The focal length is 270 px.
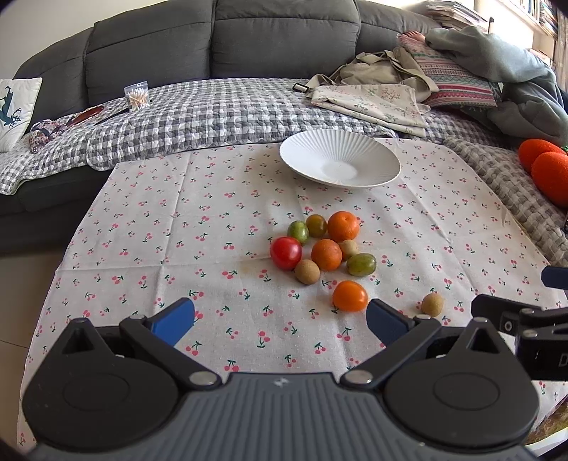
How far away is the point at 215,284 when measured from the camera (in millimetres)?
293

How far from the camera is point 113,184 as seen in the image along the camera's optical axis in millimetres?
448

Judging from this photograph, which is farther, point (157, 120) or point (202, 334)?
point (157, 120)

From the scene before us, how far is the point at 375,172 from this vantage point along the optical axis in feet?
1.418

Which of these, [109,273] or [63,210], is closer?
[109,273]

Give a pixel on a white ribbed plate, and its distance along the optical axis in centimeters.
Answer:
(340, 157), 48.3 centimeters

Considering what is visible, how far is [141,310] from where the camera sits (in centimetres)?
26.4

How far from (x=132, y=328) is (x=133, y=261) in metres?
0.273

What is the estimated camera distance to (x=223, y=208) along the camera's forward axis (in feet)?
1.289

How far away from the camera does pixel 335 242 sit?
33.4cm

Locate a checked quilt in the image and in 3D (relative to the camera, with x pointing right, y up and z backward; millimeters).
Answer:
(212, 113), at (-152, 279, -532)

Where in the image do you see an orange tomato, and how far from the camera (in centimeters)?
(350, 296), 25.7 centimeters

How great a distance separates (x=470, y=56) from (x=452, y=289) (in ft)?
2.482

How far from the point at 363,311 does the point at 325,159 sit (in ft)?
1.026

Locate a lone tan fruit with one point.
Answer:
(432, 304)

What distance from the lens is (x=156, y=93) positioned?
0.743 m

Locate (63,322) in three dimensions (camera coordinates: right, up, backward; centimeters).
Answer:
(-27.5, -10.7, -23.7)

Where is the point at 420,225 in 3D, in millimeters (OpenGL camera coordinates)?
(214, 19, -363)

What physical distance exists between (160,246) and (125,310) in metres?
0.103

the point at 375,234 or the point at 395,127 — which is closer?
the point at 375,234

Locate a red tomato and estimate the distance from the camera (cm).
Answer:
[285,253], 29.4 cm

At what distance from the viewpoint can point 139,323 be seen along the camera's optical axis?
0.085 meters
